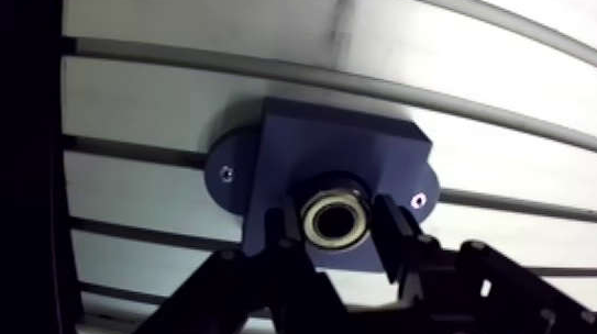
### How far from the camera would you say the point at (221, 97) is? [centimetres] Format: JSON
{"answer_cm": 18.9}

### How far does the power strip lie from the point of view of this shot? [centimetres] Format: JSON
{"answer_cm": null}

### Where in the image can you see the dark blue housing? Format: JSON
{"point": [340, 149]}

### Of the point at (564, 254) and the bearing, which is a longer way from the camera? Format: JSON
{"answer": "point at (564, 254)"}

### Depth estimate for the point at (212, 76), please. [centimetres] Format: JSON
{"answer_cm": 18.5}

